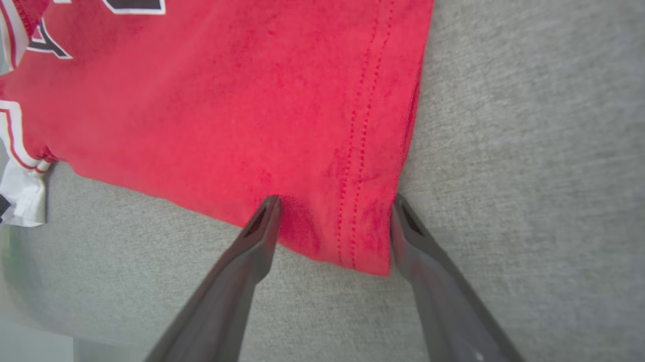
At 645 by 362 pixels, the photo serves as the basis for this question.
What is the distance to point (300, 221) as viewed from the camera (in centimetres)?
10.5

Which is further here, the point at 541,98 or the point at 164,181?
the point at 164,181

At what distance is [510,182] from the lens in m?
0.08

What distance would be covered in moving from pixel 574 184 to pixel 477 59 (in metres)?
0.05

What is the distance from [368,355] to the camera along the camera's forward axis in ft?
0.31

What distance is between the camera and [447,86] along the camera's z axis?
0.08 m

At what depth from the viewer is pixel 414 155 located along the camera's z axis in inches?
3.50

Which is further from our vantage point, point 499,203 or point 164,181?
point 164,181

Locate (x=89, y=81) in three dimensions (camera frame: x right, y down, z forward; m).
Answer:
(-0.144, -0.062, 0.156)

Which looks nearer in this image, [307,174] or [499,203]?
[499,203]

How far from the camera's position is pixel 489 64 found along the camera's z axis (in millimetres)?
79

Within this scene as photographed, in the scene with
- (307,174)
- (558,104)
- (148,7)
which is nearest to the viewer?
(558,104)

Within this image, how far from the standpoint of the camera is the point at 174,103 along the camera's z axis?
127mm

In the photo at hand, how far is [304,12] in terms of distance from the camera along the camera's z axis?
9.9 cm

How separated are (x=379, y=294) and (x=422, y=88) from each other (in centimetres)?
7.4

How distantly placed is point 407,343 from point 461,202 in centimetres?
5.2

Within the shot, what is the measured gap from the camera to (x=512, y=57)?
0.251ft

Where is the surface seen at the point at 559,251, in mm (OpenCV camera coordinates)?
(66, 20, 70)

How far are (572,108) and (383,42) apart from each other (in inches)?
2.30

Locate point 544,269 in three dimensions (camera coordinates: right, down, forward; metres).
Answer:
(0.063, 0.025, 0.071)

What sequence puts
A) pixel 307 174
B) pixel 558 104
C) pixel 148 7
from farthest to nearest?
pixel 148 7, pixel 307 174, pixel 558 104

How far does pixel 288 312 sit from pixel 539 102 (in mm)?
117

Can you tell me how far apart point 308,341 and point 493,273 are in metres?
0.07
